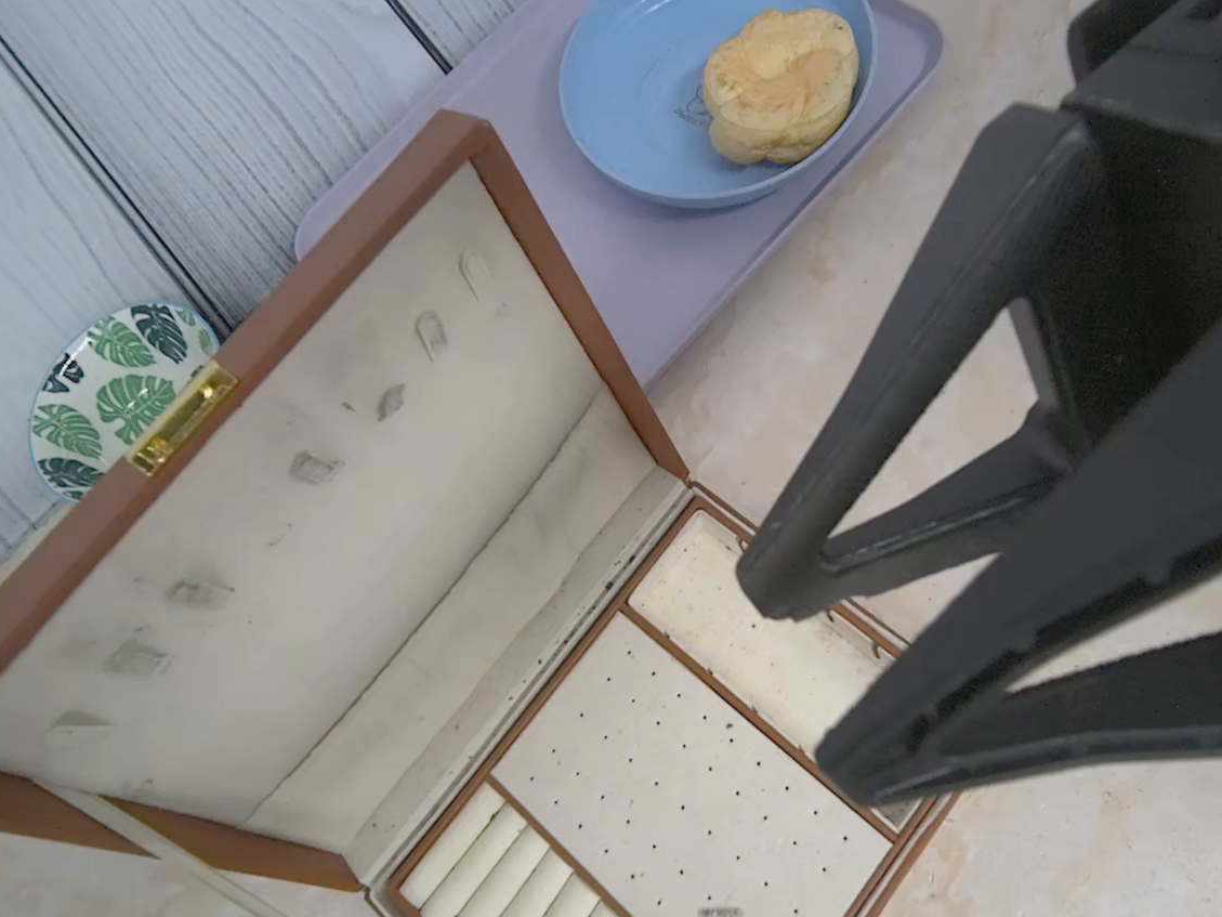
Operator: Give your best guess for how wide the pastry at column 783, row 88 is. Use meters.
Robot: 0.089 m
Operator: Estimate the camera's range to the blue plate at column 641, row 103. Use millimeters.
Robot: 483 mm
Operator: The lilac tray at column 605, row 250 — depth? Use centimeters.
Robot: 45.6 cm
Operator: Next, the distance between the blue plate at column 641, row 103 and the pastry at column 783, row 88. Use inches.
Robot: 4.2 in
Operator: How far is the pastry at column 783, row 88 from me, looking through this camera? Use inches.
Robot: 16.7 in
